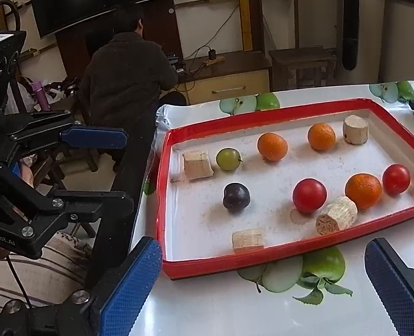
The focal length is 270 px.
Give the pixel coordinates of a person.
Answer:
(126, 81)

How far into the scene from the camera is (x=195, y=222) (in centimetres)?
27.1

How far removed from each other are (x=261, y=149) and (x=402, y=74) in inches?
78.66

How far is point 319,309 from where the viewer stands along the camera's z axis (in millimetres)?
177

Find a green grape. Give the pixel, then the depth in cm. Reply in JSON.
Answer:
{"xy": [227, 159], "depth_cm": 30.6}

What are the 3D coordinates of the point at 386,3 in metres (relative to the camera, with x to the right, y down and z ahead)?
(1.318, -1.306, 1.483)

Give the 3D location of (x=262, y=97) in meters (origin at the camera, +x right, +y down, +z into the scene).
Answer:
(0.085, -0.112, 0.414)

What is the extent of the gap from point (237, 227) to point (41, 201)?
176mm

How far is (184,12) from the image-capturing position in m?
1.878

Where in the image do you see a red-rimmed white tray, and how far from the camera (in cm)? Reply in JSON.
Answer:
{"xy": [299, 248], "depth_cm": 20.1}

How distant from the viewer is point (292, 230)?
238 mm

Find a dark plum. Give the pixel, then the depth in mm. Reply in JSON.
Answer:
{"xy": [236, 196], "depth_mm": 258}

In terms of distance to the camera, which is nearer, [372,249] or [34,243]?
[372,249]

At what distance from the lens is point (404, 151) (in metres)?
0.274

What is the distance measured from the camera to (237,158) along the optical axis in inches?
12.07

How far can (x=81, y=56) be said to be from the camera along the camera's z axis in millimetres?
2032

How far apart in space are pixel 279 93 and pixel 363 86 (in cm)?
15.0

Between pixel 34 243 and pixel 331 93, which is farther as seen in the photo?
pixel 331 93

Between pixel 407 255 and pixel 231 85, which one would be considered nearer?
pixel 407 255

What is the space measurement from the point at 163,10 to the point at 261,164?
1986 mm

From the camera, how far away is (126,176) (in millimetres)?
322
